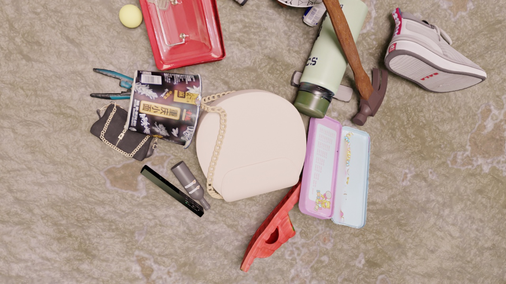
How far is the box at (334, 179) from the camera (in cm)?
73.6
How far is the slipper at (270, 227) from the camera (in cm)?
74.4
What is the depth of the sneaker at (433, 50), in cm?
76.1
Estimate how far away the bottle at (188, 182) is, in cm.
73.2
